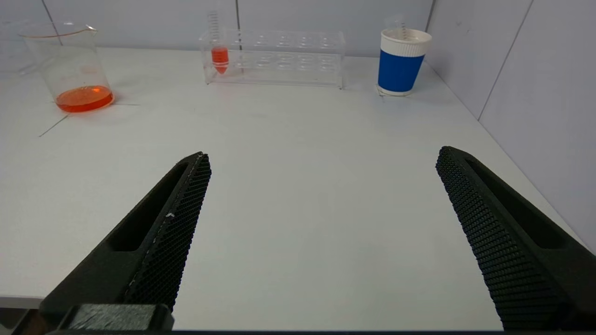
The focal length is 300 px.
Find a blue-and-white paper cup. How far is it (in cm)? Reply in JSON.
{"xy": [402, 51], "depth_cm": 45.2}
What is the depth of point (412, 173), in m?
0.346
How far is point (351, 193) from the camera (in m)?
0.316
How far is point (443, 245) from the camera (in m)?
0.266
